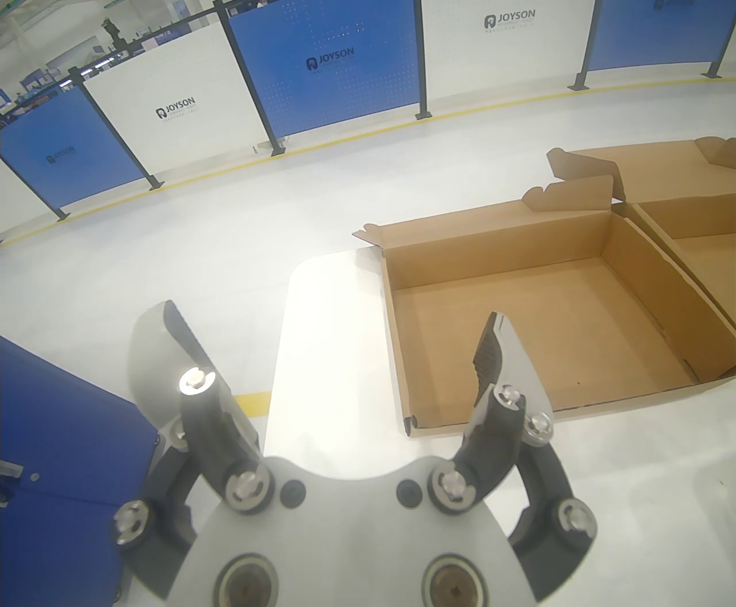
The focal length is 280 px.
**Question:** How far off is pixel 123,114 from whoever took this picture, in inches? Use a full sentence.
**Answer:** The depth of pixel 123,114 is 103.2 inches.

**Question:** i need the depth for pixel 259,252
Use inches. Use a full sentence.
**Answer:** Pixel 259,252 sits 73.4 inches from the camera.

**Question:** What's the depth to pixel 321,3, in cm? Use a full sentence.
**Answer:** In this image, the depth of pixel 321,3 is roughly 203.5 centimetres.

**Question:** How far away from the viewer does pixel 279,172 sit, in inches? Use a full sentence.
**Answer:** Pixel 279,172 has a depth from the camera of 103.7 inches.

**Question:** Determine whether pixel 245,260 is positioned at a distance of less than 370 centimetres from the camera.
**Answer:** Yes.

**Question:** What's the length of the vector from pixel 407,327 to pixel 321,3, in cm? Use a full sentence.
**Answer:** A string stretched from pixel 407,327 to pixel 321,3 would measure 296.6 centimetres.

